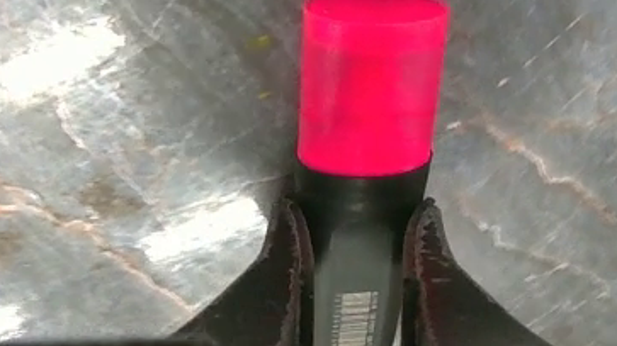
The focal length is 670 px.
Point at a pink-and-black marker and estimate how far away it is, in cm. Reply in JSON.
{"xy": [371, 41], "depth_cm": 11.0}
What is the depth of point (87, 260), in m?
0.145
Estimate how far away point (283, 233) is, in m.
0.123
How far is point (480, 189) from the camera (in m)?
0.161
